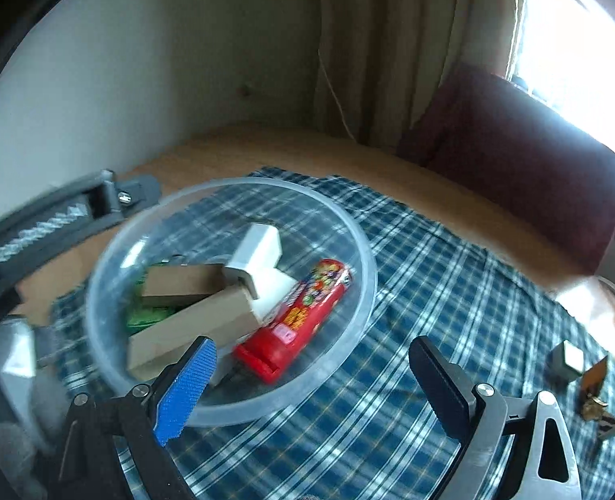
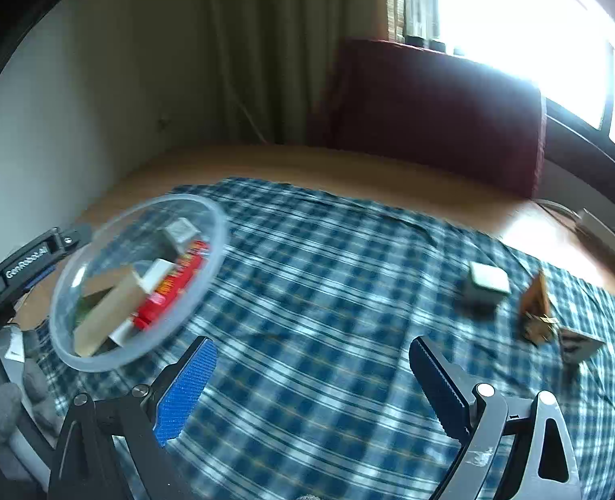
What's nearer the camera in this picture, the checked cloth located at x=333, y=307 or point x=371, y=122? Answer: The checked cloth located at x=333, y=307.
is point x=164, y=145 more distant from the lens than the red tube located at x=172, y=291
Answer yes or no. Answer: Yes.
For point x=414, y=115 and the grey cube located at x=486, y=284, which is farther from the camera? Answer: Point x=414, y=115.
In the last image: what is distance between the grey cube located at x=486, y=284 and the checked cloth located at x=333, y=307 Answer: About 0.128 m.
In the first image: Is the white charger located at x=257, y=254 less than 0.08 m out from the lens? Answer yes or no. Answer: No.
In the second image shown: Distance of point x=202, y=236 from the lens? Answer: About 0.238 m.
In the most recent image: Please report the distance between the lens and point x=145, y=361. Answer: About 0.149 m.
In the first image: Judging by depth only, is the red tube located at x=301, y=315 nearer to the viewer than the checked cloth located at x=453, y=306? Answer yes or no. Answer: Yes.
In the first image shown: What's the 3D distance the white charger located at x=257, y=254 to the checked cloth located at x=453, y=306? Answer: About 0.163 m.
